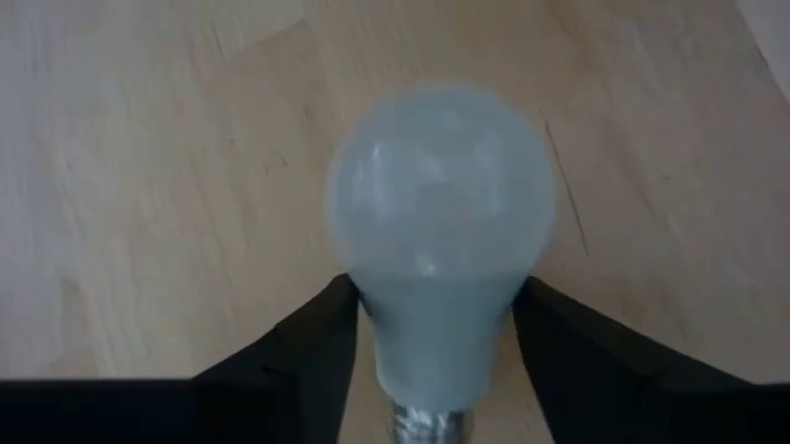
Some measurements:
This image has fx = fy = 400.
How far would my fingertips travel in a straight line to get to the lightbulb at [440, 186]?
about 30 millimetres
